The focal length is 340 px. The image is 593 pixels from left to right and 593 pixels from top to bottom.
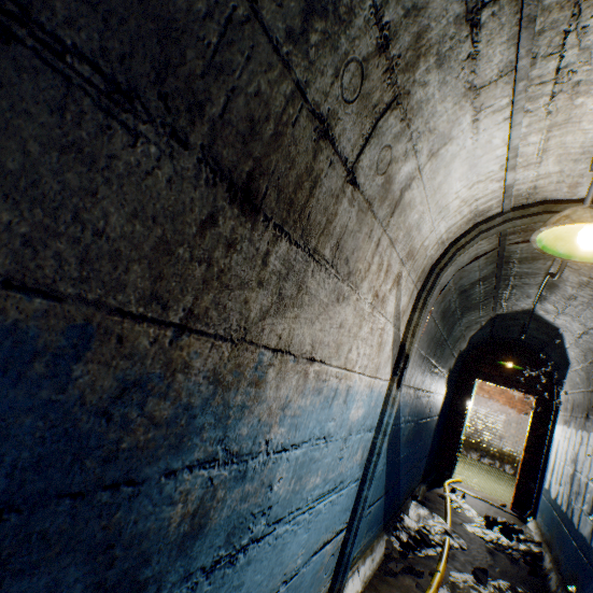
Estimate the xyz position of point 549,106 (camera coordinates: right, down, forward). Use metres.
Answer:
(1.15, -0.87, 1.51)

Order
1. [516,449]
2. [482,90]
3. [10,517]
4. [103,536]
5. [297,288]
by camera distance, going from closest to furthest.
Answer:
1. [10,517]
2. [103,536]
3. [297,288]
4. [482,90]
5. [516,449]

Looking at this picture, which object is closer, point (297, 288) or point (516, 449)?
point (297, 288)

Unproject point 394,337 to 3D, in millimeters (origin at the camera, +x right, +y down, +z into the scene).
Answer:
(646, 267, 2234)

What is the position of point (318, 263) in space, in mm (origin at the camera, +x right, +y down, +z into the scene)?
(77, -116, 1184)

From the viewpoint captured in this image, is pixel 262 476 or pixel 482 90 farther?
pixel 482 90

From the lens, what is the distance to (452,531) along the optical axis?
4.26 meters

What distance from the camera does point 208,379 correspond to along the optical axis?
0.86 m

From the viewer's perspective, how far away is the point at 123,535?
75cm

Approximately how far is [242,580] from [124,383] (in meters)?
1.01

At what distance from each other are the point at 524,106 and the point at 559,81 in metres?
0.14

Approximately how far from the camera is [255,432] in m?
1.09

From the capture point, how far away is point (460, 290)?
342cm

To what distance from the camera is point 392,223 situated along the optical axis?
1.64 meters

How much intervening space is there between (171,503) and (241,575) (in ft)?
1.98

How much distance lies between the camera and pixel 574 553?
347 cm

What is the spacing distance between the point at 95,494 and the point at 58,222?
0.51 m

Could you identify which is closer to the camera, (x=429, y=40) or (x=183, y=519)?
(x=183, y=519)

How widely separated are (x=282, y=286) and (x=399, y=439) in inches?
107

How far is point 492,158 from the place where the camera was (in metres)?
1.79

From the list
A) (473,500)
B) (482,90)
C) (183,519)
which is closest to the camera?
(183,519)

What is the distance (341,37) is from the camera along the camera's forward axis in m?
0.92

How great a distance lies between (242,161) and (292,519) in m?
1.43
